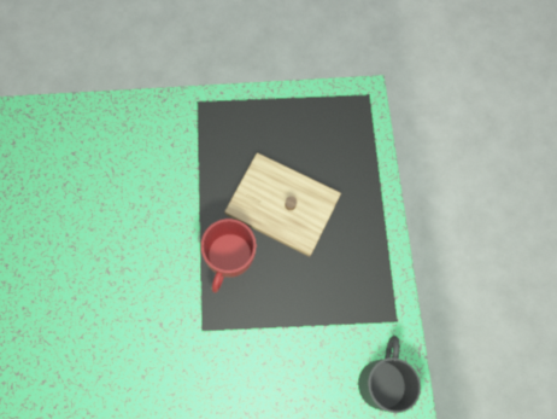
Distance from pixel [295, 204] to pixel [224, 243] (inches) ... 5.4
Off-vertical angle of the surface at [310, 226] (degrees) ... 90
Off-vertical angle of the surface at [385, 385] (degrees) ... 90
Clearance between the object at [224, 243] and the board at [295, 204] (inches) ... 0.8
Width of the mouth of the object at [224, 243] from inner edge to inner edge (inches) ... 3.1
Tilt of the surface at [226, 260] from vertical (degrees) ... 90
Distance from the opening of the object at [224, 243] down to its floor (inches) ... 2.7
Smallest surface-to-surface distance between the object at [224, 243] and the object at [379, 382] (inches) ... 9.4
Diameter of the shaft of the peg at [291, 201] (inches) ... 0.8
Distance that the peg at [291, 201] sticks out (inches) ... 0.8
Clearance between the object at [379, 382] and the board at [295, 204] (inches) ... 7.1
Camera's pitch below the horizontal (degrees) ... 73
